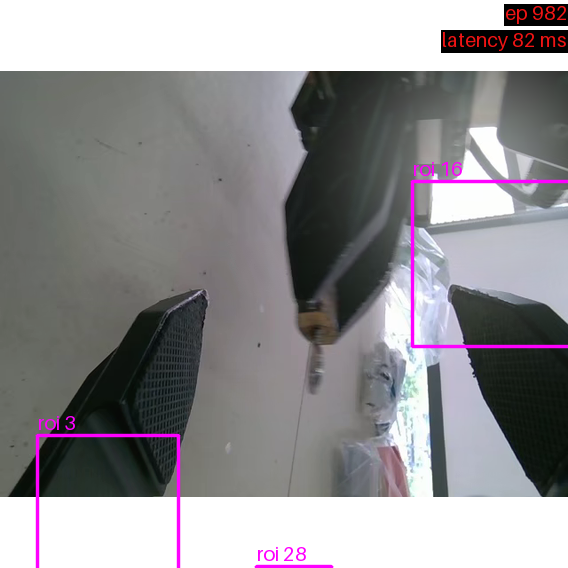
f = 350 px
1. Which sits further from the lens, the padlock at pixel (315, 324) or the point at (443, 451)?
The point at (443, 451)
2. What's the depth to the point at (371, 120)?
Approximately 8.6 cm
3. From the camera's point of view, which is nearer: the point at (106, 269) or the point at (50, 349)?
The point at (50, 349)
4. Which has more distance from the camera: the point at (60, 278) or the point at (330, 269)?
The point at (60, 278)
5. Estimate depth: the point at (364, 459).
Approximately 35.5 cm
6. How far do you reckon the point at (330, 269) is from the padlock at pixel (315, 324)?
Approximately 1.5 cm
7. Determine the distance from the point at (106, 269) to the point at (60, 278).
Approximately 2.1 cm
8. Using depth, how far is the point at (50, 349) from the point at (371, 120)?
Approximately 12.3 cm
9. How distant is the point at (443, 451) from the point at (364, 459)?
Approximately 45.3 cm
